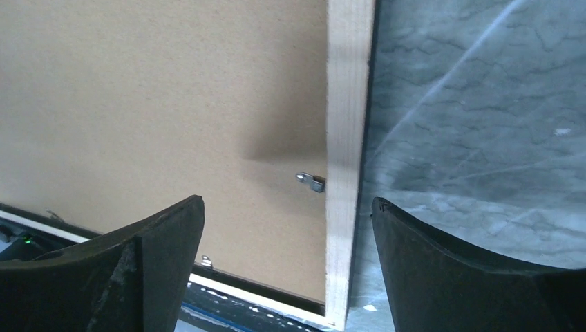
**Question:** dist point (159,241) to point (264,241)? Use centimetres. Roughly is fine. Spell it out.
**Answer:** Thirteen centimetres.

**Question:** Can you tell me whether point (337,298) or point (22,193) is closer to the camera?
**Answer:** Point (337,298).

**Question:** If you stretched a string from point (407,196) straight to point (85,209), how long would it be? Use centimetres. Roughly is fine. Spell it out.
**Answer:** Thirty-one centimetres.

